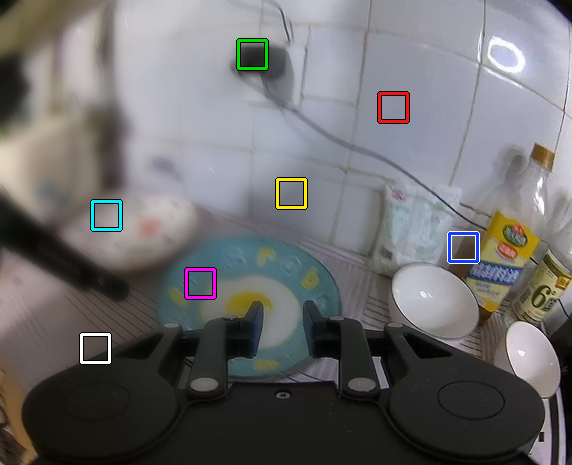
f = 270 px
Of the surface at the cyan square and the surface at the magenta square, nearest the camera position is the surface at the magenta square.
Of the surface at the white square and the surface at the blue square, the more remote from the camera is the surface at the blue square.
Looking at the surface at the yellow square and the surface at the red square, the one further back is the surface at the yellow square.
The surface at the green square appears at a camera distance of 251 mm.
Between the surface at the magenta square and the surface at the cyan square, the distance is 258 mm.
